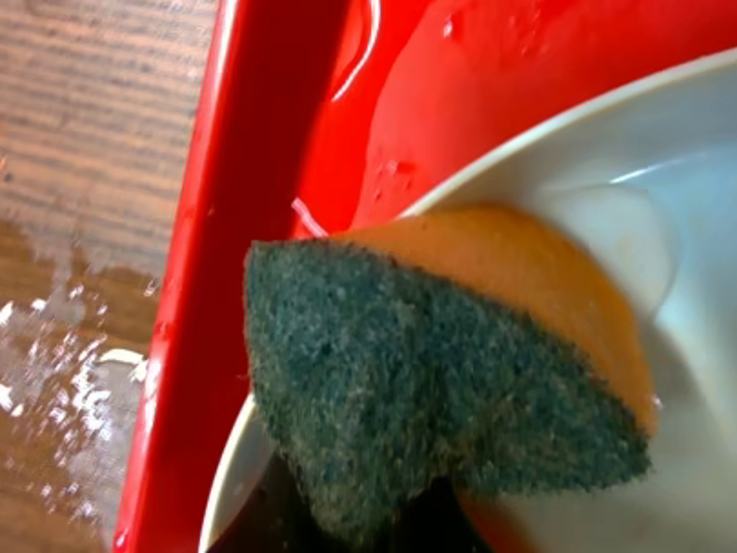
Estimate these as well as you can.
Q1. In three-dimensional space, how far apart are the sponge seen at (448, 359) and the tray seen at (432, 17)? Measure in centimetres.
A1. That's roughly 5.3 centimetres.

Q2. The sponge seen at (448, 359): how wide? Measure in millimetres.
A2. Just about 34 millimetres.

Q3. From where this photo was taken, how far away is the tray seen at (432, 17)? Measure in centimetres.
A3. 9.1 centimetres from the camera.

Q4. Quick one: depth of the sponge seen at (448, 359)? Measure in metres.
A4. About 0.065 metres.

